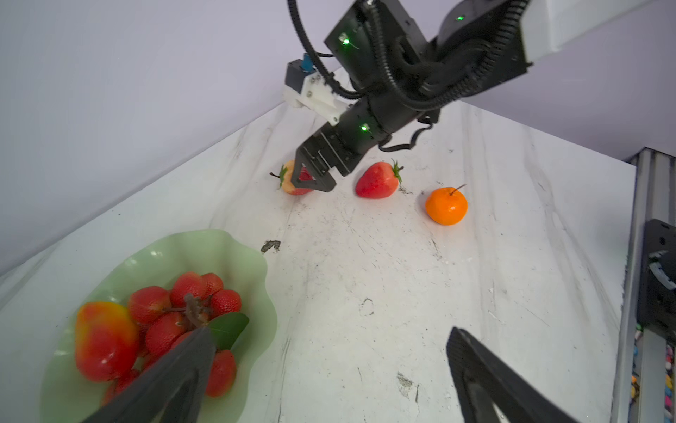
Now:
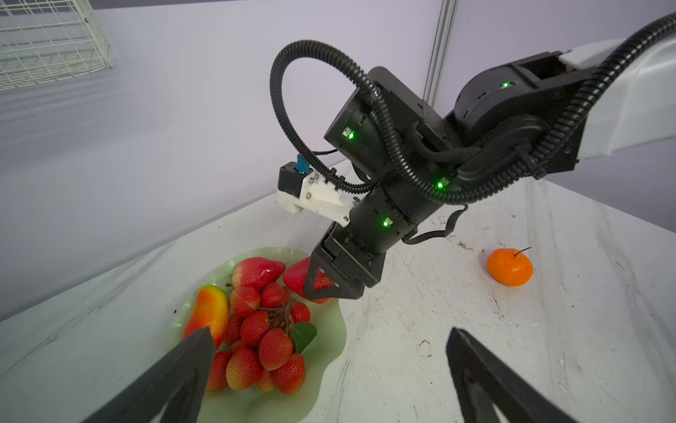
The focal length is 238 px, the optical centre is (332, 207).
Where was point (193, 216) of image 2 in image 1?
[81, 206]
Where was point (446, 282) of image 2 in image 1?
[387, 233]
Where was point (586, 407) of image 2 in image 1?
[510, 327]
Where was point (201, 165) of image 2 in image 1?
[64, 138]
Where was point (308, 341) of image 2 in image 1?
[236, 334]
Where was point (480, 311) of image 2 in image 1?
[420, 256]
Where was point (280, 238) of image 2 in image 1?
[200, 215]
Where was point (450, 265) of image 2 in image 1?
[390, 214]
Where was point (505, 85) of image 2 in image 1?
moved
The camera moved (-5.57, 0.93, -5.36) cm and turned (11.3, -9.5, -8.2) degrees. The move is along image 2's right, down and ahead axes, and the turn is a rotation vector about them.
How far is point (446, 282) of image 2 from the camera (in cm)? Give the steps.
In image 1: (387, 233)
Lens distortion: small
Corrected for the turn = (387, 233) rotated by (-11.3, 9.5, 8.2) degrees = (426, 297)
Parallax in x = 426 − 446 = -20 px
Pixels from centre = 426 − 332 = 94 px
Depth = (focal length × move right − pixels from centre × move ahead) ÷ parallax = (238 × (-5.57) − 94 × (-5.36)) ÷ (-20) = (-1325.66 − (-503.84)) ÷ (-20) = -821.82 ÷ (-20) = 41.1 cm
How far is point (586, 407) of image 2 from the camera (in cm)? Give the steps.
In image 1: (510, 327)
Lens distortion: small, but non-square pixels can throw off triangulation
Estimated depth ≈ 28.4 cm
